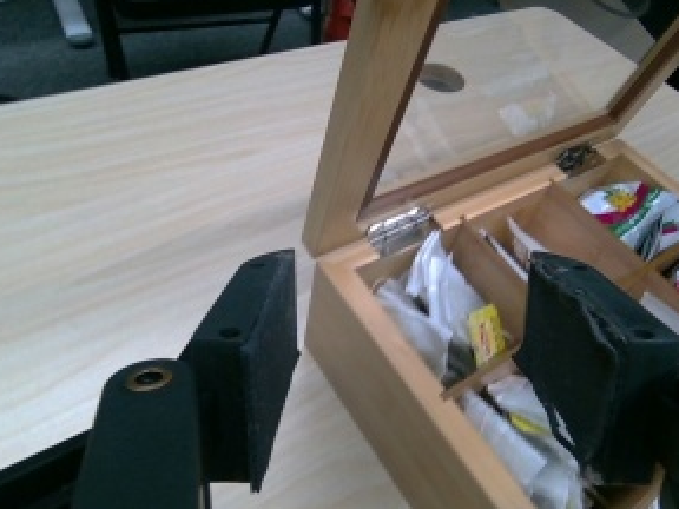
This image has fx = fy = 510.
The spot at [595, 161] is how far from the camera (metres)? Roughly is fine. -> I'd say 0.30 metres.
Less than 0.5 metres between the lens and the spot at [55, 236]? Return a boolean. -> true
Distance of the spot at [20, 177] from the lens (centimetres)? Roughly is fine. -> I'd say 34 centimetres.
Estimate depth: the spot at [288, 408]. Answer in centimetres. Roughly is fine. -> Maybe 26 centimetres.
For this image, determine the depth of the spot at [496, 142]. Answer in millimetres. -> 271 millimetres.
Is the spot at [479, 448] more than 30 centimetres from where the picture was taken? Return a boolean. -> false
